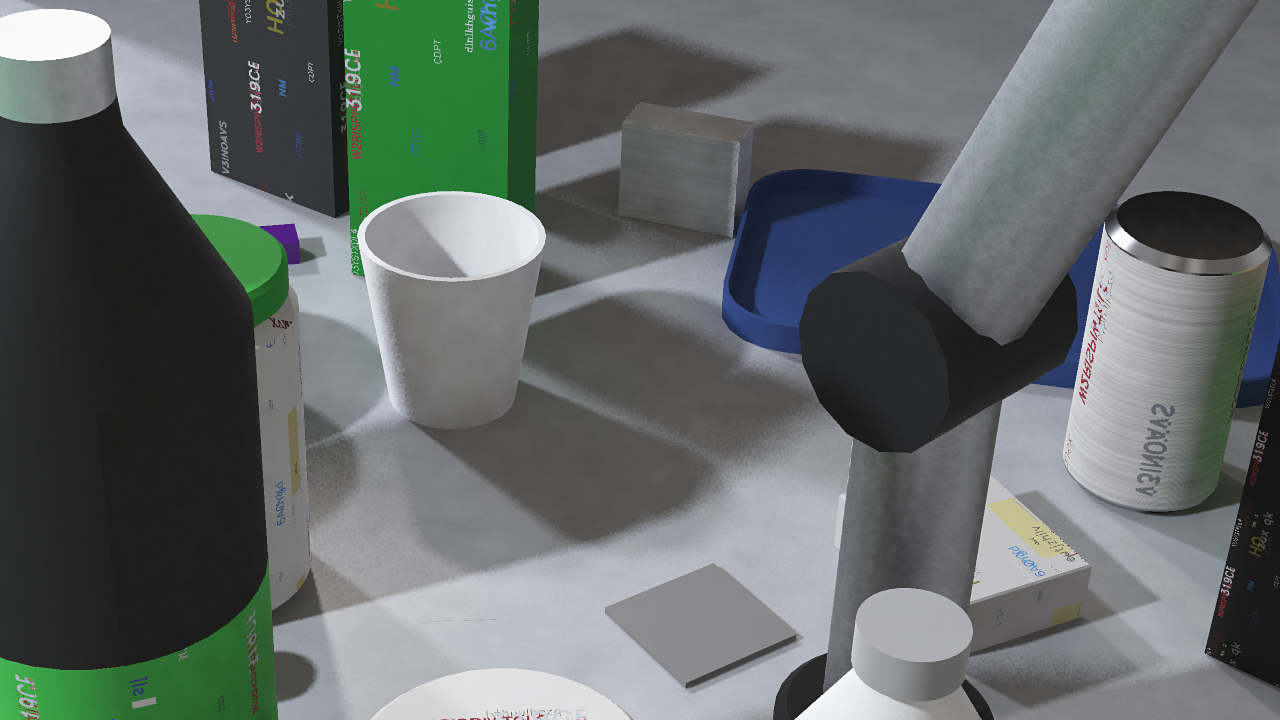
Looking at the picture, what's the actual width of the box near (685, 169)? Tell me briefly.
Answer: The box near (685, 169): about 6.5 centimetres.
Measure the cup for me, longest side. Answer in a sentence.
Answer: It's about 10.3 centimetres long.
nearer the camera? the can near (1164, 350) or the box near (685, 169)
Answer in a sentence.
Answer: I'd say the can.
Grasp planning: width of the cup? Tell me briefly.
Answer: Approximately 6.8 centimetres.
how far away is the cup from the camera in this shot
Tell me briefly.
Answer: Somewhere near 87.9 centimetres.
